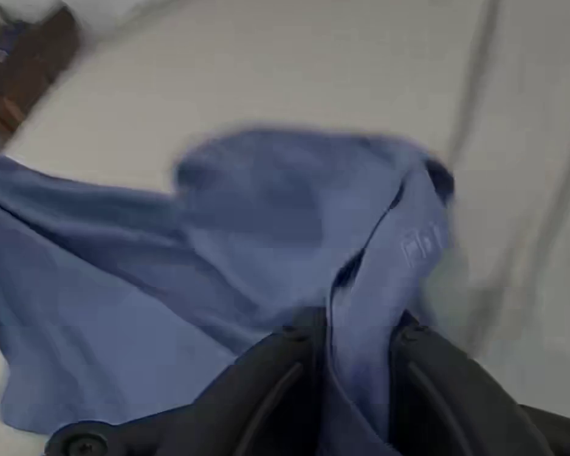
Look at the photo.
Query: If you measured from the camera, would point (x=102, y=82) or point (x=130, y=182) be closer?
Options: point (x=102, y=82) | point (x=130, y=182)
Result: point (x=130, y=182)
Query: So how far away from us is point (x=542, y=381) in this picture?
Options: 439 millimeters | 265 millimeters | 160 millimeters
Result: 160 millimeters
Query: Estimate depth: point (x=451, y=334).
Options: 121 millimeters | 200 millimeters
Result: 200 millimeters
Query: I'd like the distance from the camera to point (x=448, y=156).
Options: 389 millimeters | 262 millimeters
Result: 262 millimeters
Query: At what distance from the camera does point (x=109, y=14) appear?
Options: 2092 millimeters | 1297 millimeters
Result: 1297 millimeters
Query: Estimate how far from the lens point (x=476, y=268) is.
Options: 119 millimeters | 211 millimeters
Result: 211 millimeters
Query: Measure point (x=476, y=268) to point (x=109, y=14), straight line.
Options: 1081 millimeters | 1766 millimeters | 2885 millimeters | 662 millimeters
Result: 1766 millimeters
